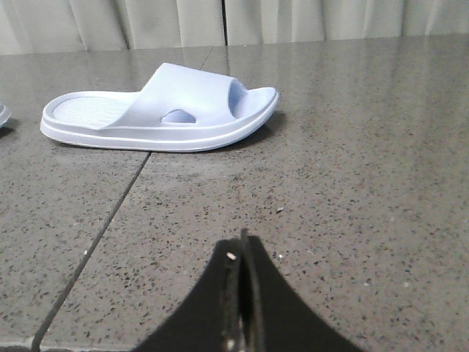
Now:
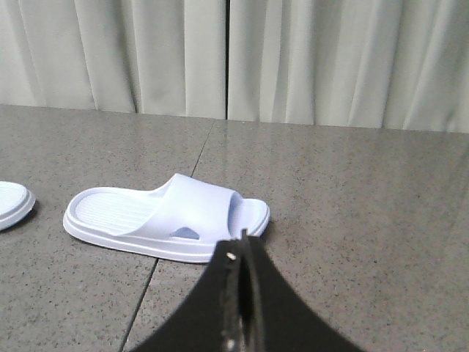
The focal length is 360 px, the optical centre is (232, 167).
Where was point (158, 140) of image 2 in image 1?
[152, 66]
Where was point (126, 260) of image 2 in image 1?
[113, 156]
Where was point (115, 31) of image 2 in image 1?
out of view
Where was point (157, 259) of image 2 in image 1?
[149, 152]
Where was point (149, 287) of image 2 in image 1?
[141, 175]
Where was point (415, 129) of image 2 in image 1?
[440, 33]
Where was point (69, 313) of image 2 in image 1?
[44, 203]
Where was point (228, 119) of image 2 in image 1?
[228, 45]
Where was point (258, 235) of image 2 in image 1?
[266, 115]
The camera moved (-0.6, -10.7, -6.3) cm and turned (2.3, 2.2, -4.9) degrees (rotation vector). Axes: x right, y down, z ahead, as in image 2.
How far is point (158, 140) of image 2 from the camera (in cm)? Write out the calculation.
Same point in image 1: (152, 66)
Lens distortion: small
With the camera's turn undone = (152, 66) rotated by (-2.3, -2.2, 4.9) degrees = (147, 74)
Shift in y = 74 - 140 = -66 px
Pixels from centre = 74 - 167 = -93 px
Depth = (focal length * move down - pixels from centre * move ahead) / shift = (360 * (-10.7) - (-93) * (-6.3)) / (-66) = (-3852 - 585.9) / (-66) = -4437.9 / (-66) = 67.2 cm
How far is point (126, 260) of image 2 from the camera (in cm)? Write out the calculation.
Same point in image 1: (113, 156)
Lens distortion: small
With the camera's turn undone = (113, 156) rotated by (-2.3, -2.2, 4.9) degrees = (98, 160)
Shift in y = 160 - 260 = -100 px
Pixels from centre = 160 - 167 = -7 px
Depth = (focal length * move down - pixels from centre * move ahead) / shift = (360 * (-10.7) - (-7) * (-6.3)) / (-100) = (-3852 - 44.1) / (-100) = -3896.1 / (-100) = 39.0 cm
